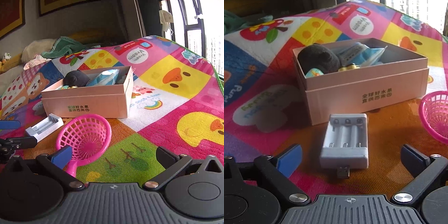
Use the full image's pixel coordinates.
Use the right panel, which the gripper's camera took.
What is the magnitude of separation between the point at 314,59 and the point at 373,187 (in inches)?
8.71

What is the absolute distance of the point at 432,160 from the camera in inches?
3.77

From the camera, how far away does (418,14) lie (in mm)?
2052

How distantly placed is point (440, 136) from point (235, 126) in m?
0.299

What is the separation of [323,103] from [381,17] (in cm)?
47.1

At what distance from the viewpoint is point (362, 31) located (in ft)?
1.562

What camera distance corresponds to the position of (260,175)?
83 mm

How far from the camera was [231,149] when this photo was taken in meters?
0.217

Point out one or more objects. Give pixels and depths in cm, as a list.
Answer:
- grey plastic battery charger (346, 140): 20.4 cm
- pink cardboard box (366, 93): 24.3 cm

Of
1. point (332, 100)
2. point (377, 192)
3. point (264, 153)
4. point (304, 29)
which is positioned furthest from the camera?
point (304, 29)

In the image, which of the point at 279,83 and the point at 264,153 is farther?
the point at 279,83

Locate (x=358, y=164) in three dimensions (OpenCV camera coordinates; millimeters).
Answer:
(22, 53, 171)

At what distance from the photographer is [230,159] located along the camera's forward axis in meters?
0.090

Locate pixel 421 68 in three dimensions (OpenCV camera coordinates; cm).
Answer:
(13.7, -6.9, 25.7)

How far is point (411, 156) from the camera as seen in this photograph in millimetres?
119

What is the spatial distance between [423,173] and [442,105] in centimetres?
16.7

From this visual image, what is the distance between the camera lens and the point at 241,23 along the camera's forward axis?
0.752 meters

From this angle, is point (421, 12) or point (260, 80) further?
point (421, 12)
